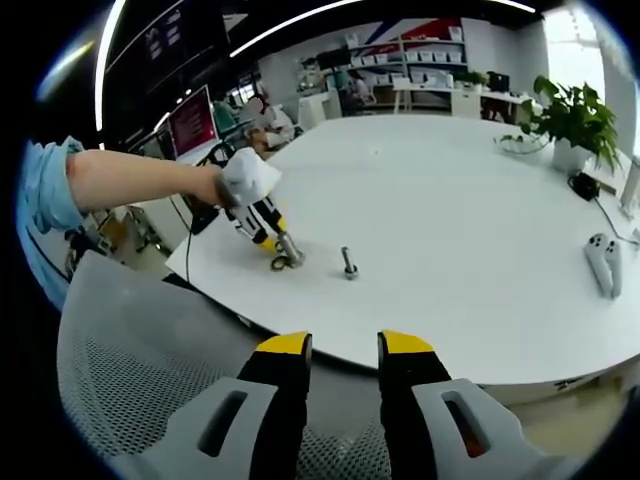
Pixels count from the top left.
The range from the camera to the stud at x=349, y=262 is 303mm.
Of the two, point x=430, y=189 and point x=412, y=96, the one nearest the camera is point x=430, y=189.
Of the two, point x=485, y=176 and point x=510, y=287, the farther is point x=485, y=176.
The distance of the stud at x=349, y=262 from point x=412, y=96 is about 5430mm.
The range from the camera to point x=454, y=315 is 233mm.
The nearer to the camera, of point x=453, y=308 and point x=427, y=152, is point x=453, y=308.
